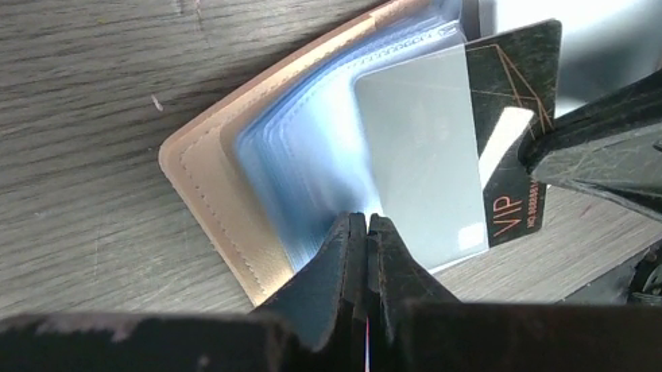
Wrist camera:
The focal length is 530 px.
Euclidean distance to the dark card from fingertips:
5.9 centimeters
